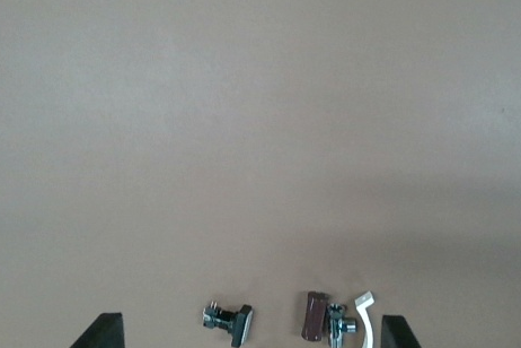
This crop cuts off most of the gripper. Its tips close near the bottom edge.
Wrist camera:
Question: From the fingertips, how far forward (along the gripper axis) is the brown cylinder (centimetres)? Return JSON.
Answer: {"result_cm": 41.3}

Question: Say whether the arm needs to shift left or right to align with the brown cylinder. Return JSON.
Answer: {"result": "right"}

